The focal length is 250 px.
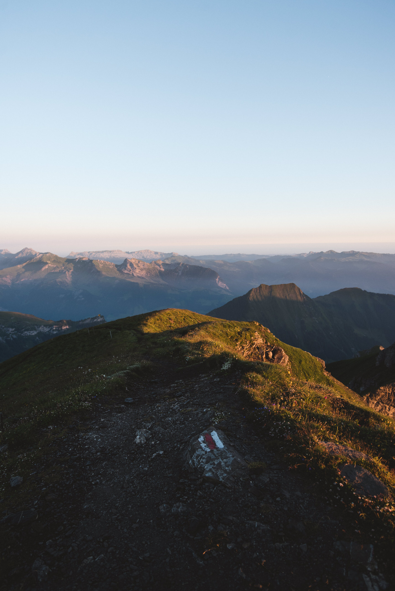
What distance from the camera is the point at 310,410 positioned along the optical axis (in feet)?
31.5

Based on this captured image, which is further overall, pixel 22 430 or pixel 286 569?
pixel 22 430

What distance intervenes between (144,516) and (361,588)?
15.4 feet

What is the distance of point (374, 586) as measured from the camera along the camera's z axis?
4.19 m

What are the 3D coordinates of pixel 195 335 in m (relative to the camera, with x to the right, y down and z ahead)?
(-0.30, 6.25, 38.75)

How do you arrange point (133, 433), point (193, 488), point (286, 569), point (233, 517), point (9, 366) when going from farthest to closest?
point (9, 366) → point (133, 433) → point (193, 488) → point (233, 517) → point (286, 569)

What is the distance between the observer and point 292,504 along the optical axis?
603 cm

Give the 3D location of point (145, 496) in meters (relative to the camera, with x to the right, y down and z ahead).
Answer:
(-1.47, 5.71, 7.10)

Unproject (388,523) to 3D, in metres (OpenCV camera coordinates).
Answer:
(3.82, 4.55, 4.99)

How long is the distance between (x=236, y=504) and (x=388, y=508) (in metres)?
3.27

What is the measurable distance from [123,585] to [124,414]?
8899 millimetres

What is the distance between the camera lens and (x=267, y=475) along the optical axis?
23.0ft

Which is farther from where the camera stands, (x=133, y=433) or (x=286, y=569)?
(x=133, y=433)

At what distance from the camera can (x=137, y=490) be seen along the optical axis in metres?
7.40

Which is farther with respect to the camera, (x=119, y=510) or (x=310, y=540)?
(x=119, y=510)

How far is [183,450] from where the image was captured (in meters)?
8.93

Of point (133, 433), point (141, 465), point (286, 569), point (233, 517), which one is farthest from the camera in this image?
point (133, 433)

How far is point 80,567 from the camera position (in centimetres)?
517

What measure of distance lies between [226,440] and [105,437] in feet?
18.6

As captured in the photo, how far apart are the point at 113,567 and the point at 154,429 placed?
227 inches

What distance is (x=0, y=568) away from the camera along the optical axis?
5.03m

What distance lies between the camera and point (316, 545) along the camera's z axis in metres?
4.98

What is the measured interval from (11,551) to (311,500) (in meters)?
6.94
